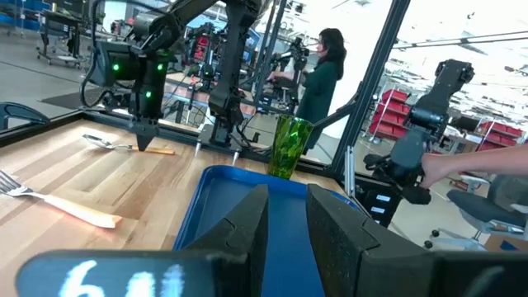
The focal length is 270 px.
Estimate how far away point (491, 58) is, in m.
4.17
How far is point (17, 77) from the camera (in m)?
3.77
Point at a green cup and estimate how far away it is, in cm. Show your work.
Pixel: (294, 128)
Opposite edges: (274, 143), (302, 151)
Span in the image = sqrt((302 - 274)**2 + (151 - 143)**2) = 29 px
Physical span ~ 7.5 cm
Depth = focal length * physical span / span in the image = 270 * 7.5 / 29 = 69.8 cm
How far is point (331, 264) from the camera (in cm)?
7.7
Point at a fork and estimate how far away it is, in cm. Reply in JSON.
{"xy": [103, 219], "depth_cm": 35.4}
